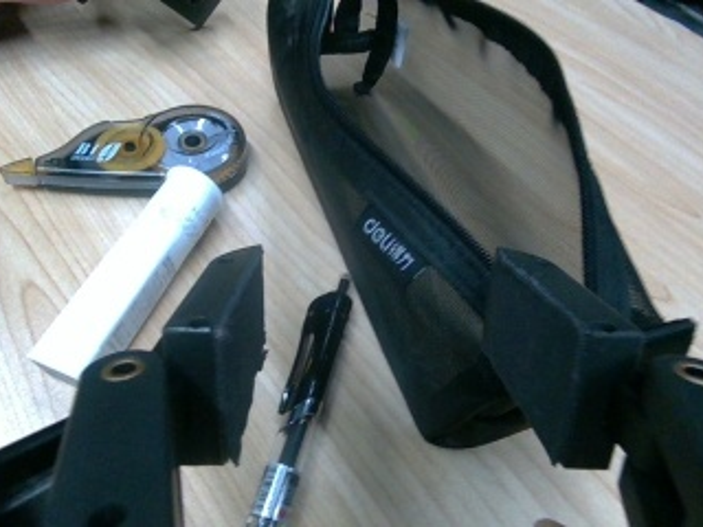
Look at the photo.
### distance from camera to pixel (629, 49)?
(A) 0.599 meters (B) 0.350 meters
B

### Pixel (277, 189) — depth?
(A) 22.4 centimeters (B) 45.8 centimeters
A

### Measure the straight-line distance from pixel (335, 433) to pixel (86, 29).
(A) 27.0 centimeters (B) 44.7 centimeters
A

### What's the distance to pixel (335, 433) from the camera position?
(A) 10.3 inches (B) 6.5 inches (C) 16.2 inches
B

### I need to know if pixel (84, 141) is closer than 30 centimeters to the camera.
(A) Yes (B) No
A

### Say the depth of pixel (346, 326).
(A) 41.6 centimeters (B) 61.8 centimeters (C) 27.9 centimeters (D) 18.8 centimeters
D

